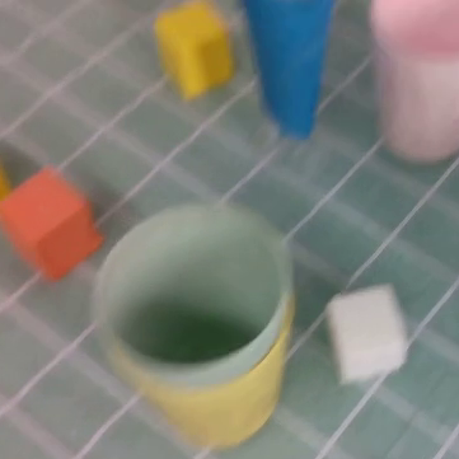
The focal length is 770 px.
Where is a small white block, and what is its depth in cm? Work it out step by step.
Location: (366, 332)
Edges: (357, 291), (378, 375)
Span in the image = sqrt((378 - 357)^2 + (375 - 291)^2) = 87 px
Physical span: about 5.0 cm
Distance from the camera = focal length * physical span / span in the image = 770 * 5.0 / 87 = 44.3 cm
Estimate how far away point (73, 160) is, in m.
0.53
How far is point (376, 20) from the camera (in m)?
0.47
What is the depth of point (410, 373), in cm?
45.2
